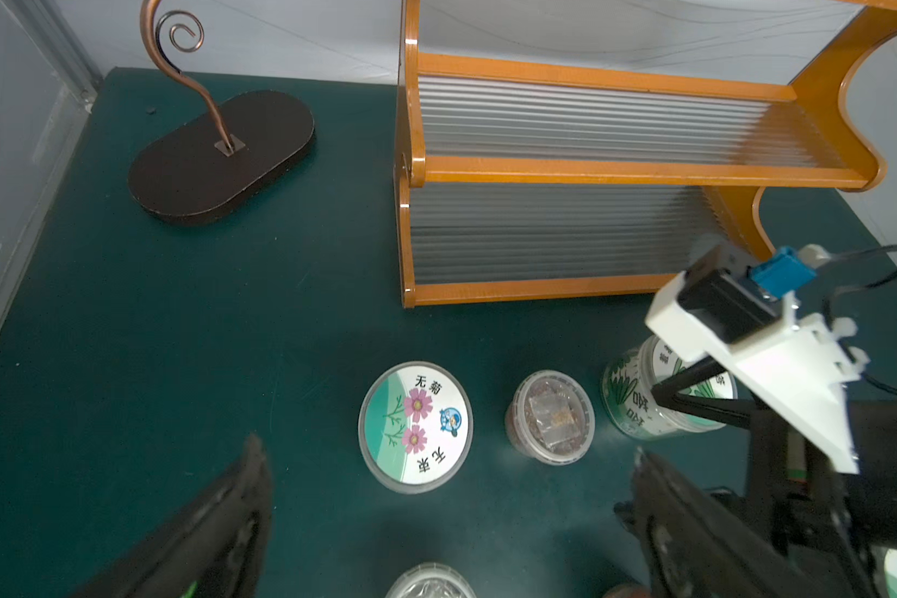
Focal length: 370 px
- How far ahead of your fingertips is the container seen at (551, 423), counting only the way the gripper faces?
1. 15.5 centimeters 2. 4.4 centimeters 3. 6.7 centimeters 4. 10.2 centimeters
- 1
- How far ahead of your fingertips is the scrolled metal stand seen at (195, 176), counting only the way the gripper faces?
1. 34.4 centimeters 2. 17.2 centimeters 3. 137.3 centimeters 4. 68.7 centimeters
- 1
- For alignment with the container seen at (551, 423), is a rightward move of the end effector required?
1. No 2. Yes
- 2
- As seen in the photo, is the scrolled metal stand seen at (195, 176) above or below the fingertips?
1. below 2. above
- 2
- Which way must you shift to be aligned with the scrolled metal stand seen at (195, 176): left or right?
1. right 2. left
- 2
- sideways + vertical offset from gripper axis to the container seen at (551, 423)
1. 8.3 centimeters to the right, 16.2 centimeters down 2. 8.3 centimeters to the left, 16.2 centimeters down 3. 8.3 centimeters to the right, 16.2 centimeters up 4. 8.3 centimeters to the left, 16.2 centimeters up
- 1
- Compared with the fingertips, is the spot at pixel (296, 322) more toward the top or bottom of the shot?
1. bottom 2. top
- 2
